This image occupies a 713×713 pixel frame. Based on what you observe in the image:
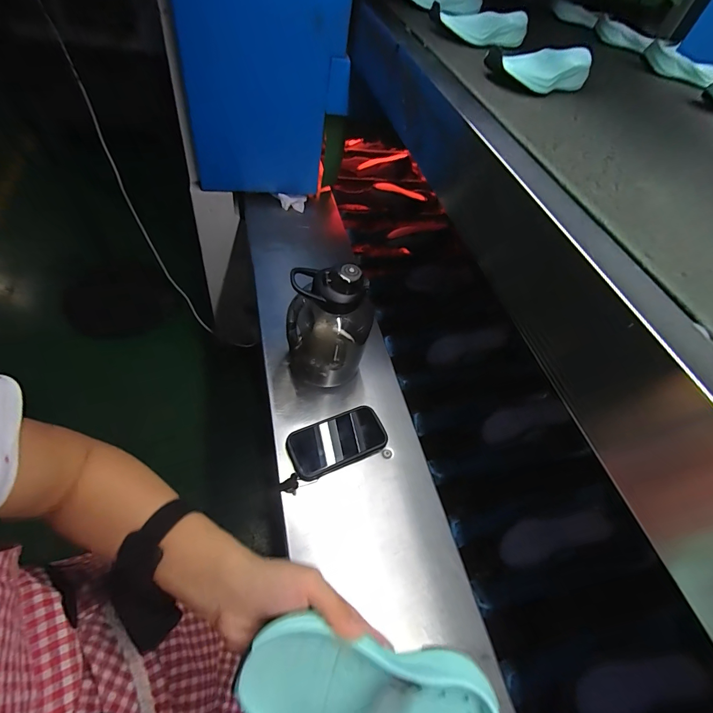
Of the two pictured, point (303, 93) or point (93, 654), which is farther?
point (303, 93)

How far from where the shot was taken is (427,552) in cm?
53.6

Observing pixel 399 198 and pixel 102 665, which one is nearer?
pixel 102 665

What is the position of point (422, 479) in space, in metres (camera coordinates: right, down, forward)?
(0.106, 0.198, 0.602)

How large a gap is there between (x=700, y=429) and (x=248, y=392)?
1.29 m

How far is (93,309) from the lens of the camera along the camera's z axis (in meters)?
1.99

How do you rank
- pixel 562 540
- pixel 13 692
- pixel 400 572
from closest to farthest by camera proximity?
1. pixel 13 692
2. pixel 400 572
3. pixel 562 540

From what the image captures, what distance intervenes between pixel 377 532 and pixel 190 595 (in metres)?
0.31

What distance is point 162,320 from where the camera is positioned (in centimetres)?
215.5

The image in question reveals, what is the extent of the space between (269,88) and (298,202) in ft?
0.83

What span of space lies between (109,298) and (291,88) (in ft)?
5.43

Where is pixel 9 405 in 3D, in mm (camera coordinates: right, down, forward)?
(-211, 30, 228)

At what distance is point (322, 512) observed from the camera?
550 millimetres

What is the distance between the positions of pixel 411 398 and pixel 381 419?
11.6 cm

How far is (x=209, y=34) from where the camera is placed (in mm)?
730

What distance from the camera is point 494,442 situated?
705mm

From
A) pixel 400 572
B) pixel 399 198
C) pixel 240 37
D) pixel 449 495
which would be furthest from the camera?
pixel 399 198

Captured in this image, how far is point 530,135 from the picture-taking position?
1.425 feet

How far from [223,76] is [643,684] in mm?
1302

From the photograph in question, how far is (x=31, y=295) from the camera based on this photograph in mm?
1849

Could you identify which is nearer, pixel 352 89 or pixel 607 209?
pixel 607 209

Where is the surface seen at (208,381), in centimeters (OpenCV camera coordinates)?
(-57.6, 9.9, 145.2)

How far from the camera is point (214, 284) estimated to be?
4.093ft
